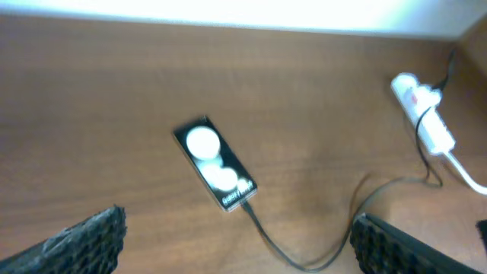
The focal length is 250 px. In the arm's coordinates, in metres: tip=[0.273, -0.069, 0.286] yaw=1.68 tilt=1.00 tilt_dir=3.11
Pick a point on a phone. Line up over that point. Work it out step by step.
Phone: pixel (227, 179)
Spot straight below the gripper: (196, 264)
Offset right in the picture ~ 0.036 m
Offset up in the picture ~ 0.127 m
Picture right, in the arm's axes = (cos(yaw), sin(yaw)) = (cos(1.68), sin(1.68)) = (-0.109, 0.994)
Picture up, in the arm's axes = (-sin(yaw), cos(yaw)) = (-0.994, -0.109)
Move = offset right * picture right + offset up * picture up = 0.036 * (-0.109, 0.994) + 0.127 * (-0.994, -0.109) = (-0.130, 0.022) m
Target = tip + move = (0.273, -0.069) + (-0.130, 0.022) = (0.143, -0.047) m
Length of the move = sqrt((-0.130)**2 + 0.022**2) = 0.132 m
Already lined up (within 0.02 m)? 0.132 >= 0.02, so no
